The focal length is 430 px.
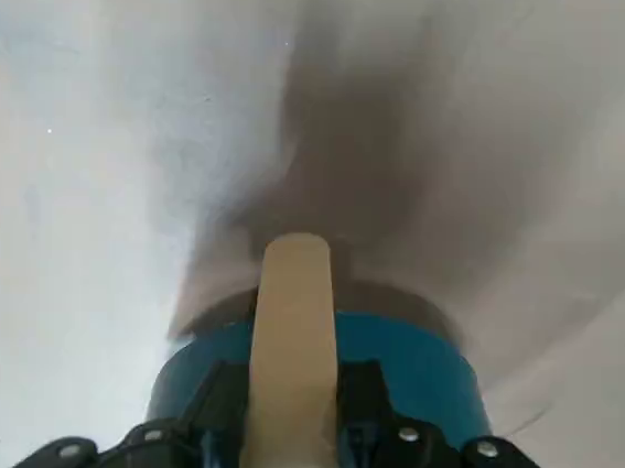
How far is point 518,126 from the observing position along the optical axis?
7.64 inches

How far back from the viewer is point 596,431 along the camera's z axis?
15.61 inches

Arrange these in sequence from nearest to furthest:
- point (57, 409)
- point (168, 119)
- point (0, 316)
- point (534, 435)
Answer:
1. point (168, 119)
2. point (0, 316)
3. point (57, 409)
4. point (534, 435)

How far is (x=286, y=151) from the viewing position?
0.656 feet

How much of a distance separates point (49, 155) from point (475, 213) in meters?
0.212

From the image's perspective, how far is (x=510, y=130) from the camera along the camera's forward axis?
196 mm

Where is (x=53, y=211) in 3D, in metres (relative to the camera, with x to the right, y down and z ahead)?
(-0.132, -0.011, 0.219)

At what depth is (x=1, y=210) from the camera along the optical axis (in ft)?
0.713

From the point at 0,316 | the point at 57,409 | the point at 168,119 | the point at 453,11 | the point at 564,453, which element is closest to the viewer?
the point at 453,11

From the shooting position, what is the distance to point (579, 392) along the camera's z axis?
1.143 ft

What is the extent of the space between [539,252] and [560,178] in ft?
0.167

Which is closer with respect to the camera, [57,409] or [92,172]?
[92,172]

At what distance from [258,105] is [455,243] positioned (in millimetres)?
132

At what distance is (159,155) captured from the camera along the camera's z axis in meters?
0.200

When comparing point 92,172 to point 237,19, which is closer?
point 237,19

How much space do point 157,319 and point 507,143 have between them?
0.228m

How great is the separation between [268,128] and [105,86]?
0.226 ft

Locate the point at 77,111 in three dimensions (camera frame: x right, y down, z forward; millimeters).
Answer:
(-101, -53, 186)

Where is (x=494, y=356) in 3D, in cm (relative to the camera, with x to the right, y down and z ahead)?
(13.5, 9.1, 31.0)

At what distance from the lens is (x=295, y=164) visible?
0.204 m

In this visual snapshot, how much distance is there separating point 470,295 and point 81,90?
0.777 feet

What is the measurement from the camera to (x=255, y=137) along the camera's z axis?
0.641 feet

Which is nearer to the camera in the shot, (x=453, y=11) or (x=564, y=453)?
(x=453, y=11)
